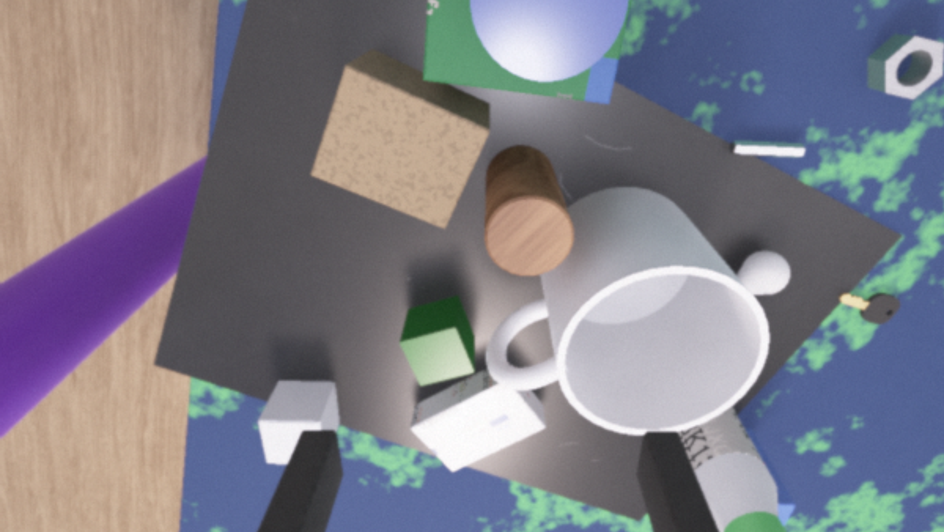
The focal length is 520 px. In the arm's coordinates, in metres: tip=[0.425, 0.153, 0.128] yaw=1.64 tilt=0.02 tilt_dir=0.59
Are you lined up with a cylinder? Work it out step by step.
Cylinder: pixel (526, 213)
Where the gripper would land: (489, 213)
Gap right in the picture: about 0.014 m
Gap up in the picture: about 0.032 m
Picture right, in the arm's axes = (cos(yaw), sin(yaw)) = (cos(1.64), sin(1.64)) = (-0.069, 0.998)
Picture up, in the arm's axes = (-sin(yaw), cos(yaw)) = (-0.998, -0.069)
Move = gap right * picture right + gap up * picture up = 0.014 * (-0.069, 0.998) + 0.032 * (-0.998, -0.069) = (-0.033, 0.012) m
Target = tip + move = (0.425, 0.153) + (-0.033, 0.012) = (0.392, 0.165) m
Length of the move = sqrt((-0.033)^2 + 0.012^2) = 0.035 m
Lined up (within 0.02 m)? 0.035 >= 0.02, so no
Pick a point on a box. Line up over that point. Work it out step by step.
Box: pixel (401, 137)
Where the gripper would land: (489, 213)
Gap right in the picture: about -0.036 m
Gap up in the picture: about 0.057 m
Picture right, in the arm's axes = (cos(yaw), sin(yaw)) = (cos(1.64), sin(1.64)) = (-0.069, 0.998)
Picture up, in the arm's axes = (-sin(yaw), cos(yaw)) = (-0.998, -0.069)
Move = gap right * picture right + gap up * picture up = -0.036 * (-0.069, 0.998) + 0.057 * (-0.998, -0.069) = (-0.054, -0.040) m
Target = tip + move = (0.425, 0.153) + (-0.054, -0.040) = (0.371, 0.113) m
Length of the move = sqrt((-0.054)^2 + (-0.040)^2) = 0.067 m
Lined up before moving (within 0.02 m)? 0.067 >= 0.02, so no
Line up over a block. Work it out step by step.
Block: pixel (438, 340)
Where the gripper would land: (489, 213)
Gap right in the picture: about -0.027 m
Gap up in the picture: about -0.061 m
Picture right, in the arm's axes = (cos(yaw), sin(yaw)) = (cos(1.64), sin(1.64)) = (-0.069, 0.998)
Picture up, in the arm's axes = (-sin(yaw), cos(yaw)) = (-0.998, -0.069)
Move = gap right * picture right + gap up * picture up = -0.027 * (-0.069, 0.998) + (-0.061) * (-0.998, -0.069) = (0.063, -0.023) m
Target = tip + move = (0.425, 0.153) + (0.063, -0.023) = (0.488, 0.130) m
Length of the move = sqrt(0.063^2 + (-0.023)^2) = 0.067 m
Lined up before moving (within 0.02 m)? 0.067 >= 0.02, so no
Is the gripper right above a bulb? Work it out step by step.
Bulb: pixel (763, 273)
Where the gripper would land: (489, 213)
Gap right in the picture: about 0.149 m
Gap up in the picture: about -0.024 m
Picture right, in the arm's axes = (cos(yaw), sin(yaw)) = (cos(1.64), sin(1.64)) = (-0.069, 0.998)
Picture up, in the arm's axes = (-sin(yaw), cos(yaw)) = (-0.998, -0.069)
Move = gap right * picture right + gap up * picture up = 0.149 * (-0.069, 0.998) + (-0.024) * (-0.998, -0.069) = (0.014, 0.150) m
Target = tip + move = (0.425, 0.153) + (0.014, 0.150) = (0.439, 0.303) m
Length of the move = sqrt(0.014^2 + 0.150^2) = 0.151 m
Lined up (within 0.02 m)? 0.151 >= 0.02, so no
